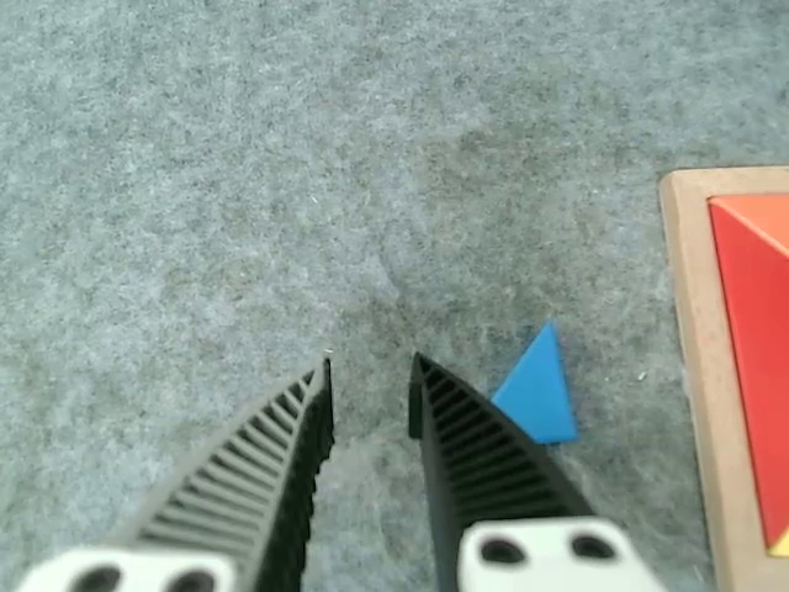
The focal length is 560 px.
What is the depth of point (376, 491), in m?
0.166
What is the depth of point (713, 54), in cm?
20.0
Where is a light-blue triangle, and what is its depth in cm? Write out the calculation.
Pixel: (533, 397)
Endpoints: (494, 394), (564, 380)
Apparent span = sqrt((564 - 494)**2 + (394 - 380)**2) = 71 px
True span ~ 2.1 cm
Depth = focal length * true span / apparent span = 560 * 2.1 / 71 = 16.6 cm
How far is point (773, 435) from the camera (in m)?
0.154
